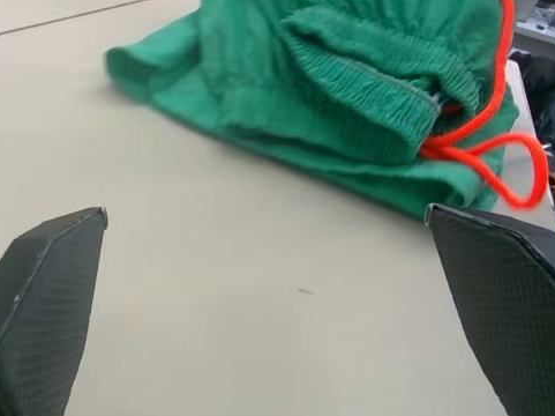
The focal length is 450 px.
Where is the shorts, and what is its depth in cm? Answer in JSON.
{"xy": [332, 81], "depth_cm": 23.4}
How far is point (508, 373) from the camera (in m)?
0.072
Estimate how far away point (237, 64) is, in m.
0.259
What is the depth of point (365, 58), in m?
0.239
